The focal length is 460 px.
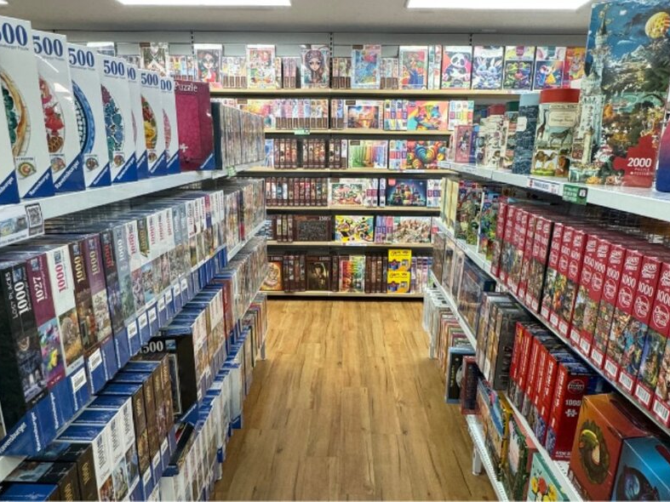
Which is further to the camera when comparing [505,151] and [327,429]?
[327,429]

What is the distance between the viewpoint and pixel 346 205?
4.87 m

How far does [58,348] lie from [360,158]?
410 cm

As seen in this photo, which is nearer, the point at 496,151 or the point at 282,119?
the point at 496,151

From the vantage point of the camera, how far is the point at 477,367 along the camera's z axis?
8.03 ft

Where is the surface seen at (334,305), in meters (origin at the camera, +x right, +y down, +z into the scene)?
(-0.01, 0.58, 4.92)

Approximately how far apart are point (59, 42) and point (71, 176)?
0.90 ft

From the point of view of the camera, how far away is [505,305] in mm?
1936

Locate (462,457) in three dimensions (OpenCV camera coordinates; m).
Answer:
(0.69, 1.11, 2.48)

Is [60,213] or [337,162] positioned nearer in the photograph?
[60,213]

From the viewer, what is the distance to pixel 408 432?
106 inches

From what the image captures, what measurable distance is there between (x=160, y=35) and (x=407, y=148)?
286cm

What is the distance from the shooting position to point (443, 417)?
2.86 meters

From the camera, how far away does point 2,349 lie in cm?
82

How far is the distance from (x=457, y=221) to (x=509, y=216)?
82 cm

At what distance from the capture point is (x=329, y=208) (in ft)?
16.0

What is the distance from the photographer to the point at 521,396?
5.47 ft

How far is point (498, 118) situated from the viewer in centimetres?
223

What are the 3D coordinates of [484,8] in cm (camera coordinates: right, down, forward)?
(126, -204, 389)

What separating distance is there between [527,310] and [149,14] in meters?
4.22

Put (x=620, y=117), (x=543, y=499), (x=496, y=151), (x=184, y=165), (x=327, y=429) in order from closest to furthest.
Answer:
(x=620, y=117) → (x=543, y=499) → (x=184, y=165) → (x=496, y=151) → (x=327, y=429)

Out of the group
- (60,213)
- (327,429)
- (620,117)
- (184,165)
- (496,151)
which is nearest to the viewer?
(60,213)

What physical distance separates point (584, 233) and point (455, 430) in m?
1.78
